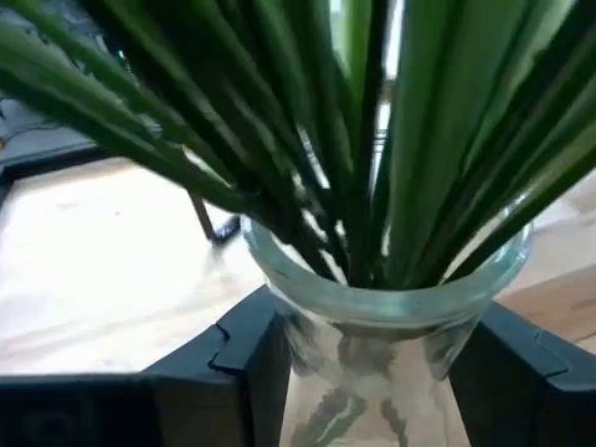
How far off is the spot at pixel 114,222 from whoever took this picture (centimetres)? Around 36.9 cm.
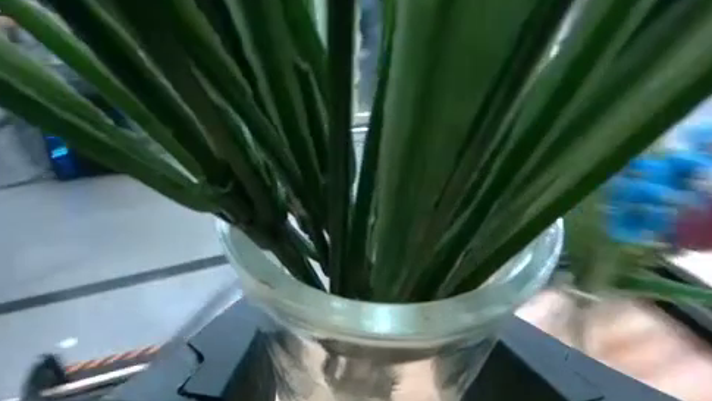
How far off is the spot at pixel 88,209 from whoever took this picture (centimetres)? Around 234.7 cm.
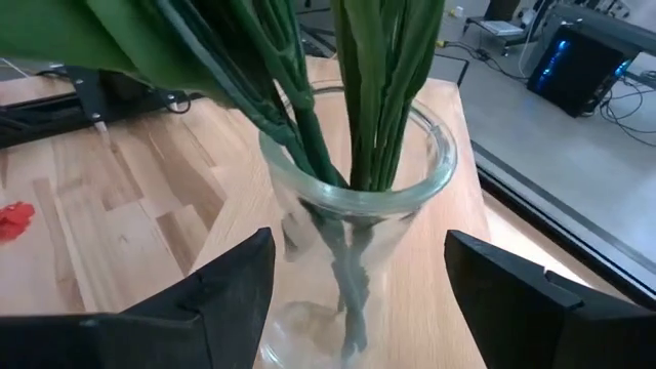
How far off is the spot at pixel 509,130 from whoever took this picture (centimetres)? Around 215.7 cm.
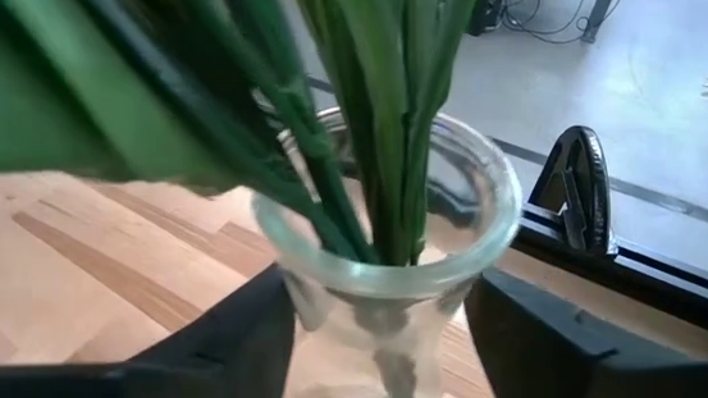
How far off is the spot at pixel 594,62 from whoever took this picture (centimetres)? Around 223.1 cm.
